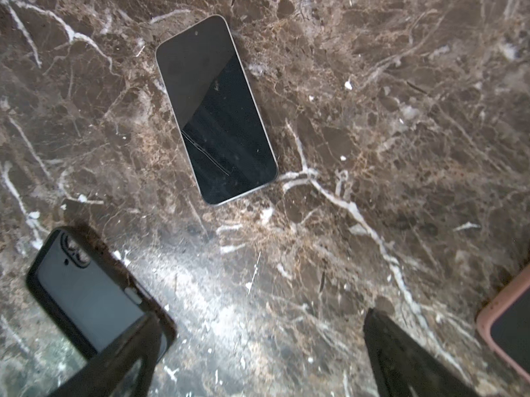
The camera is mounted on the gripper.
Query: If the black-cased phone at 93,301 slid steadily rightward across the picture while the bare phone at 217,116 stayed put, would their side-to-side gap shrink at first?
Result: yes
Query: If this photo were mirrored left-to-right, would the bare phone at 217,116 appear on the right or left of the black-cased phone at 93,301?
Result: left
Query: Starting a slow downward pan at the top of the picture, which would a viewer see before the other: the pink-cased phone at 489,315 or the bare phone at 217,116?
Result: the bare phone
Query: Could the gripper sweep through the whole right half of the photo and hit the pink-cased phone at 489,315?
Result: yes
